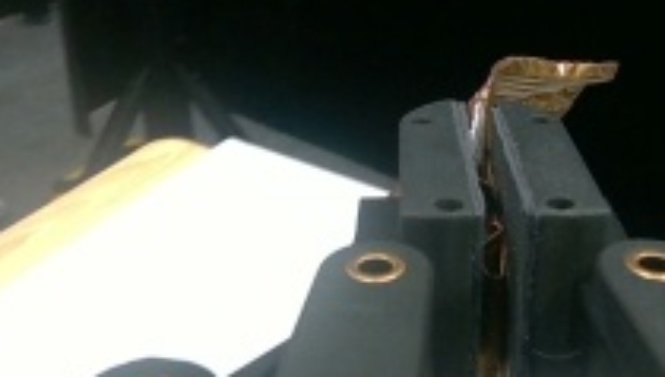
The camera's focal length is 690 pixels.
Distance from camera to the spot at (26, 39) minus distance to the spot at (277, 77): what is it?
1.06 metres

What's the z-distance of the spot at (296, 80) from the camera?
1.40 metres

When you look at this photo, can you tell me which of the two, the spot at (425, 204) or the spot at (280, 87), is positioned farther away from the camera that took it?
the spot at (280, 87)

The spot at (277, 77) from the spot at (349, 267), distance?
1.38 metres

What's the z-distance of the spot at (470, 245) from the camera?
0.08 metres

If you measured straight from the spot at (296, 80) to the spot at (26, 39) with a ruler, what would you get?
1.48 metres

how far the spot at (470, 245) from the spot at (280, 87)
1.38 metres

How far away from the viewer does the spot at (349, 267) sit?
0.08 metres

